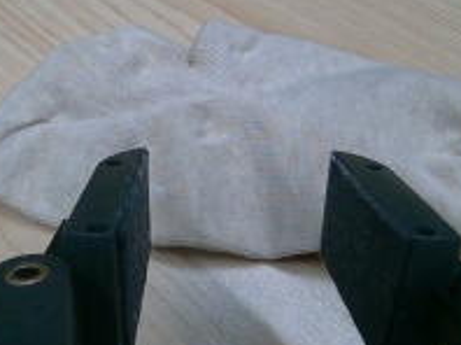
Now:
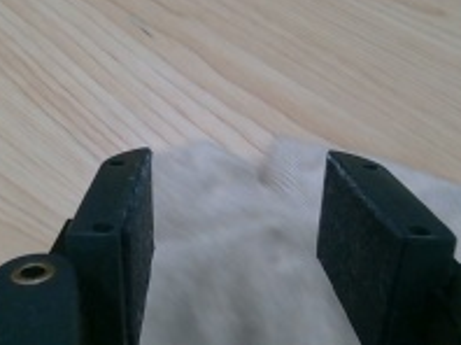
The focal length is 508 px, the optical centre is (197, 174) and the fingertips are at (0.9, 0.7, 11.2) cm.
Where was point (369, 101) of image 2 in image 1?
out of view
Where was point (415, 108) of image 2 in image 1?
[356, 1]
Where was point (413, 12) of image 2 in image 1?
out of view
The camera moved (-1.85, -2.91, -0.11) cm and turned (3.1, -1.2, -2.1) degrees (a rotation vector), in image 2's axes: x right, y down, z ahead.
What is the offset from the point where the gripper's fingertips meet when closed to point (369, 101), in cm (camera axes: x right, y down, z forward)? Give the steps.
In image 1: out of view, so can't triangulate
Depth ≈ 20.8 cm
Right of the camera = (x − centre x) × depth ÷ focal length = (369 − 197) × 20.8 ÷ 508 = 7.0 cm
Down from the camera = (y − centre y) × depth ÷ focal length = (101 − 174) × 20.8 ÷ 508 = -3.0 cm
Offset = (right, down, depth) − fingertips = (7.0, -3.0, 20.8) − (0.9, 0.7, 11.2) = (6.1, -3.7, 9.6) cm
Between the fingers? no
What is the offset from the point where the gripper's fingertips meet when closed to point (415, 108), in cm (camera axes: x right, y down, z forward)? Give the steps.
In image 1: (356, 1)
Lens distortion: small
With the camera's turn undone = (356, 1) rotated by (-3.1, 1.2, 2.1) degrees = (371, 36)
Shift in y = 36 − 108 = -72 px
Pixels from centre = 36 − 174 = -138 px
Depth = (focal length × move down − pixels from centre × move ahead) ÷ shift = (508 × (-2.91) − (-138) × (-0.11)) ÷ (-72) = (-1478.28 − 15.18) ÷ (-72) = -1493.46 ÷ (-72) = 20.7 cm
Right of the camera = (x − centre x) × depth ÷ focal length = (415 − 197) × 20.7 ÷ 508 = 8.9 cm
Down from the camera = (y − centre y) × depth ÷ focal length = (108 − 174) × 20.7 ÷ 508 = -2.7 cm
Offset = (right, down, depth) − fingertips = (8.9, -2.7, 20.7) − (0.9, 0.7, 11.2) = (8.0, -3.4, 9.5) cm
Between the fingers? no
